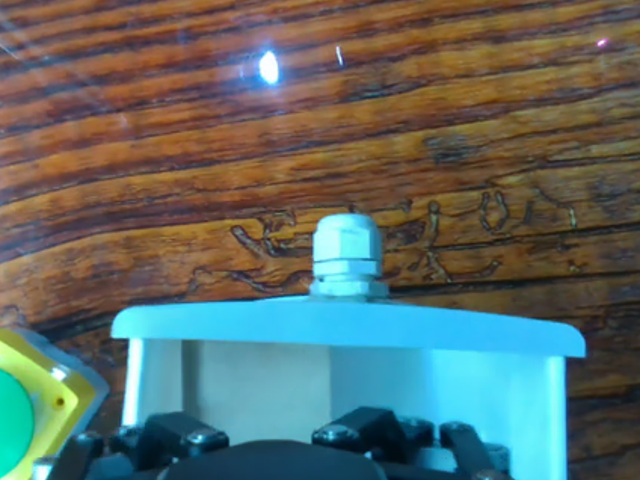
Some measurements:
what is distance between the spot at pixel 358,311 and the spot at pixel 468,169
(in centimetres)
22.7 centimeters

what is distance between the spot at pixel 251,85 and the spot at pixel 227,240
(in centimetres)
10.5 centimeters

what is distance between the spot at pixel 95,394 and the spot at pixel 317,144
(in centimetres)
20.6 centimeters

Can you tell how far the spot at pixel 95,394 is from the camera, in centimetres?
39.2 centimeters

In this picture, how far from the camera is the spot at pixel 358,311, in centimetres?
24.3 centimeters

Is the separation between the spot at pixel 227,240 and the camera under 30 centimeters? Yes or no?
No

How far does the camera sit from the spot at pixel 468,169, in centimetres?
44.3 centimeters

